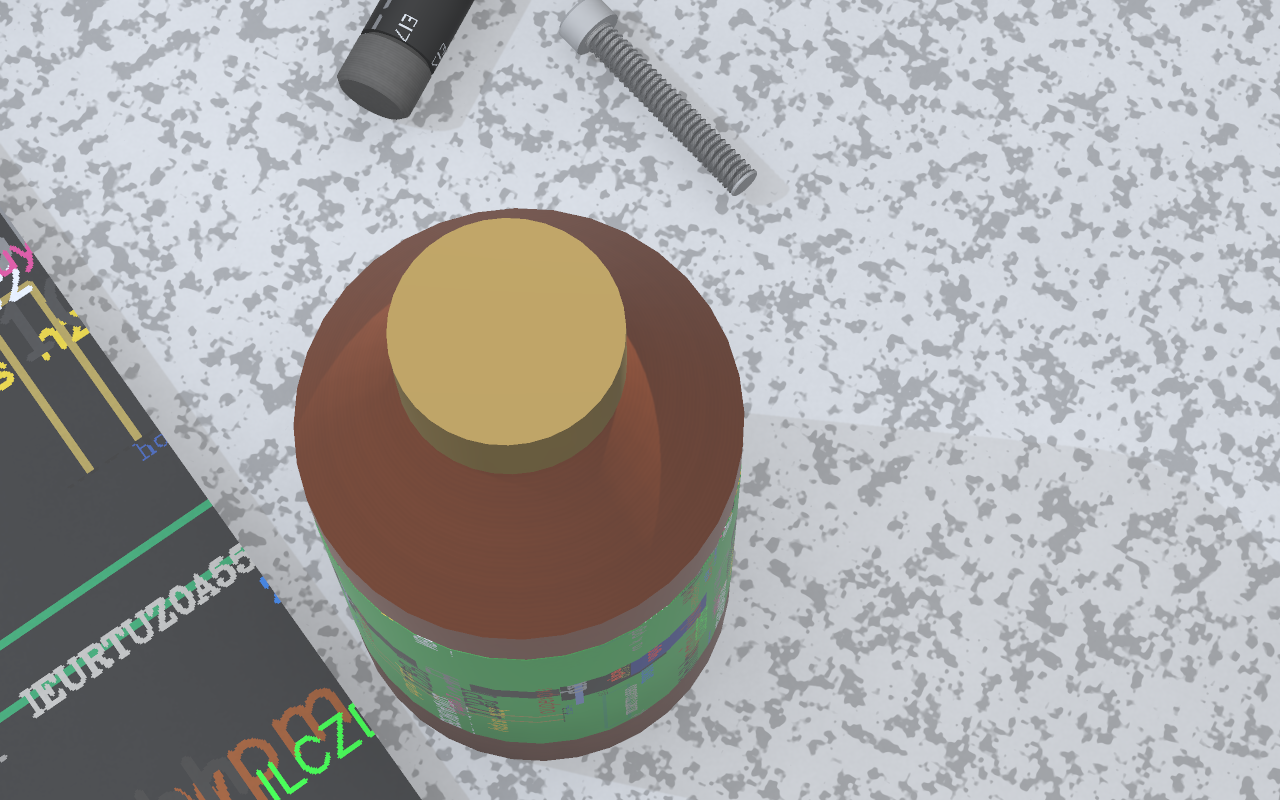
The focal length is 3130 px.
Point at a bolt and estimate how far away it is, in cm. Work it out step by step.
Position in the image: (653, 92)
Edge pixels: (572, 9), (748, 185)
Span in the image = √((748 − 572)² + (185 − 9)²) = 249 px
Physical span ≈ 4.3 cm
Depth = focal length × physical span / span in the image = 3130 × 4.3 / 249 = 54.1 cm
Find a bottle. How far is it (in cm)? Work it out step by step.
Position in the image: (526, 477)
Edge pixels: (298, 468), (738, 498)
Span in the image = √((738 − 298)² + (498 − 468)²) = 441 px
Physical span ≈ 6.0 cm
Depth = focal length × physical span / span in the image = 3130 × 6.0 / 441 = 42.6 cm
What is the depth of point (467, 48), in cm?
53.7
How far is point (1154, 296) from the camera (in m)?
0.523
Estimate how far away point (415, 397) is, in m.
0.388
